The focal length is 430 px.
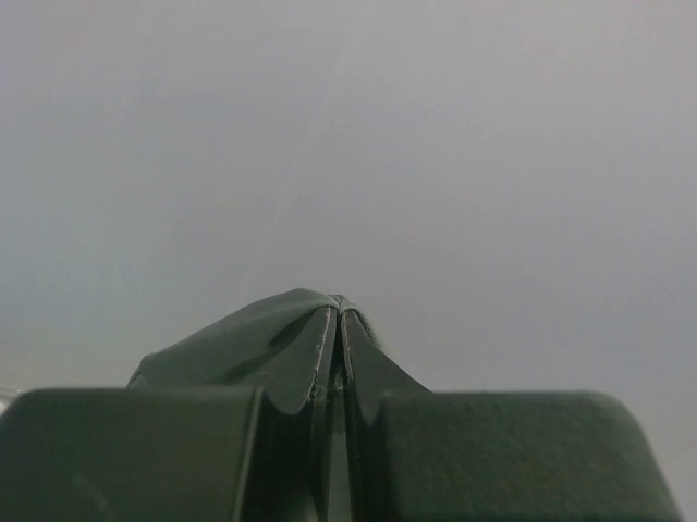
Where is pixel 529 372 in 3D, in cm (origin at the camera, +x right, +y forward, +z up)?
(29.3, 65.6, -16.6)

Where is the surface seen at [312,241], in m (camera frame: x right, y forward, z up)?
(-0.035, 0.532, 0.029)

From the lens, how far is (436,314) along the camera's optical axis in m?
0.595

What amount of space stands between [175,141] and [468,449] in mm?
490

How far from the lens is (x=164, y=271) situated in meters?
0.544

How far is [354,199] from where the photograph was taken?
504 millimetres

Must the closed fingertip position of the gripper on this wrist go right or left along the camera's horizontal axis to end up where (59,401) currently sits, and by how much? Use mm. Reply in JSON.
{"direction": "left", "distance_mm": 20}

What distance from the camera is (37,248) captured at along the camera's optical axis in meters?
0.516

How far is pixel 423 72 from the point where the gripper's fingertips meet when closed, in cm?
36.8

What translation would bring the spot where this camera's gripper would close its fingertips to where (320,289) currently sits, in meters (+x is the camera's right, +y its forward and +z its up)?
(-0.024, 0.420, -0.015)

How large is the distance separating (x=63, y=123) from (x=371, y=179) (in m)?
0.333

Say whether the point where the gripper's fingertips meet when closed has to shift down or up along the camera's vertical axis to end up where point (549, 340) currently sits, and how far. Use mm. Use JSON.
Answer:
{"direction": "down", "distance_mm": 94}

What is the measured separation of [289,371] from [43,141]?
1.634 feet

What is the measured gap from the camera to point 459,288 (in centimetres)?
57.4

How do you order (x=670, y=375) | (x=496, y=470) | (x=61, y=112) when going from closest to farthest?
(x=496, y=470)
(x=61, y=112)
(x=670, y=375)

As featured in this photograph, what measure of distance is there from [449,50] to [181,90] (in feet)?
0.900

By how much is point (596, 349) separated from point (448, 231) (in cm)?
32.3

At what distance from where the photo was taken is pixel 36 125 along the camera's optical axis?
440mm

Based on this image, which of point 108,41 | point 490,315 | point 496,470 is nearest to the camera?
point 496,470

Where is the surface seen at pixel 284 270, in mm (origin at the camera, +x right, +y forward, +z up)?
(-71, 552, -7)

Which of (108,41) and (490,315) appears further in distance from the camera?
(490,315)

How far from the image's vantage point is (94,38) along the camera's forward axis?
1.323ft

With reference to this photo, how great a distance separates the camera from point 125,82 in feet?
1.395

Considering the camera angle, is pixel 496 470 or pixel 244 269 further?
pixel 244 269

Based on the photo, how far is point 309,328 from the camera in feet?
0.384

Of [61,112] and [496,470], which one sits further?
[61,112]

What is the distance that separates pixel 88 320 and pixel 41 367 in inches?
4.98
